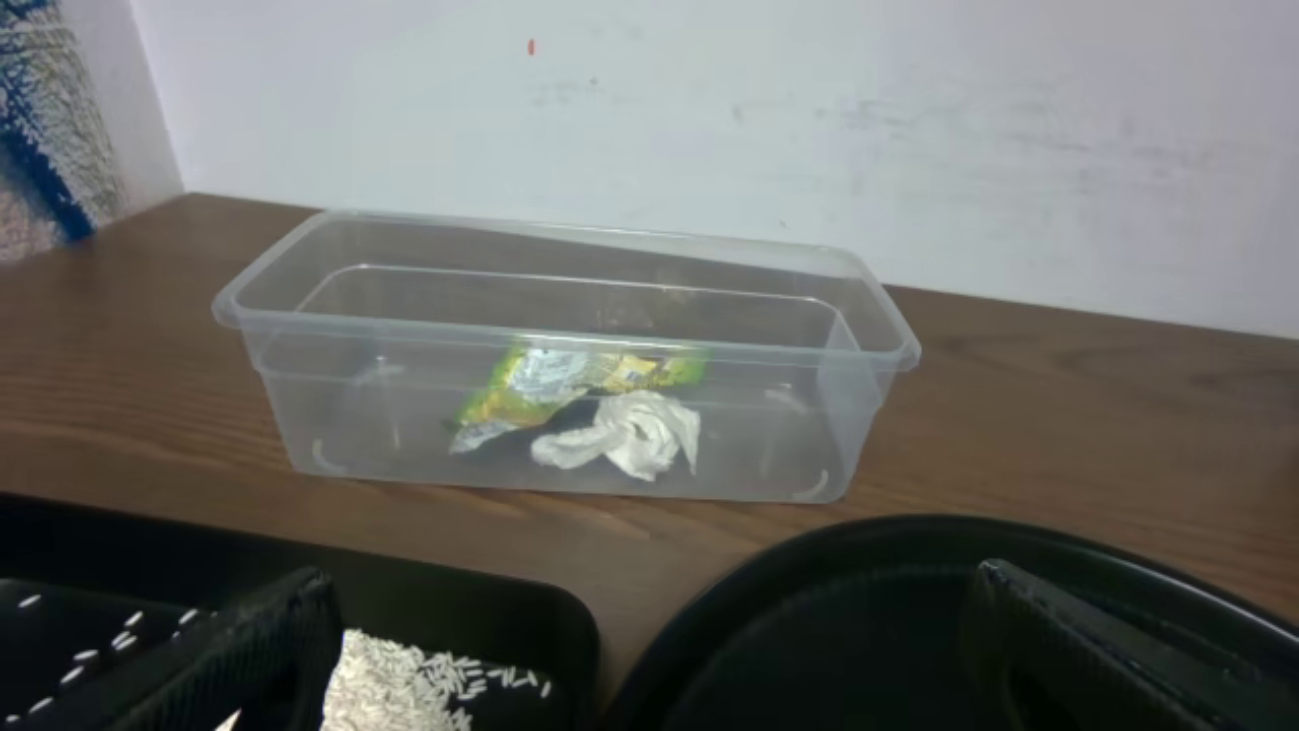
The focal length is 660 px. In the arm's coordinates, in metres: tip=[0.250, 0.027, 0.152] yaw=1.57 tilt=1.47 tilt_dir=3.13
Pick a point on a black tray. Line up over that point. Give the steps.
Black tray: pixel (516, 622)
Where the gripper would land: below the image
Error right in the image ≈ -0.038 m
Error up in the image ≈ 0.099 m
Image right, in the arm's axes = (cos(yaw), sin(yaw)) = (cos(1.57), sin(1.57)) = (0.001, 1.000)
Image up, in the arm's axes = (-sin(yaw), cos(yaw)) = (-1.000, 0.001)
Move = error right × image right + error up × image up = -0.038 × (0.001, 1.000) + 0.099 × (-1.000, 0.001) = (-0.099, -0.038) m
New position = tip + move = (0.250, 0.027) + (-0.099, -0.038) = (0.151, -0.011) m
Distance to move = √((-0.099)² + (-0.038)²) = 0.106 m
Lined up before moving (within 0.02 m)? 0.106 ≥ 0.02, so no
